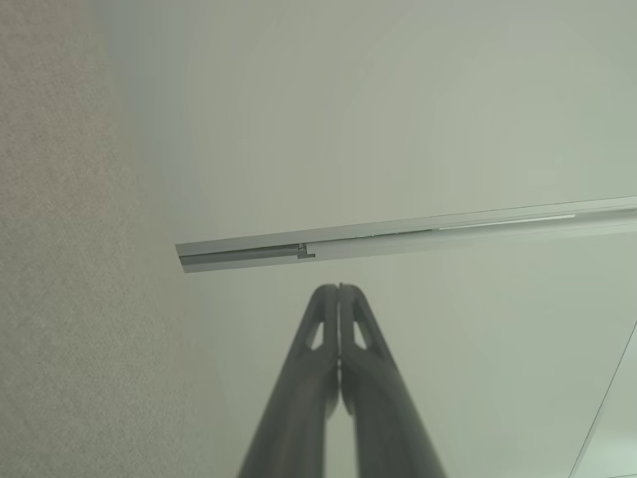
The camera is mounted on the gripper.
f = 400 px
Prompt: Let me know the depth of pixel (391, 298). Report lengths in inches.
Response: approx. 33.7 inches

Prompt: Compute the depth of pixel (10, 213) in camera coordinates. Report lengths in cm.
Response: approx. 20.5 centimeters

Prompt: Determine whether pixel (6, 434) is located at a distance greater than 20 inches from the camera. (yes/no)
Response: no

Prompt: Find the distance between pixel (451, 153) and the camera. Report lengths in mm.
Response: approx. 705 millimeters

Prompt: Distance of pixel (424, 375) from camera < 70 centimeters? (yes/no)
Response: no

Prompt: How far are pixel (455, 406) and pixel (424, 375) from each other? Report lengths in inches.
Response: approx. 5.8 inches

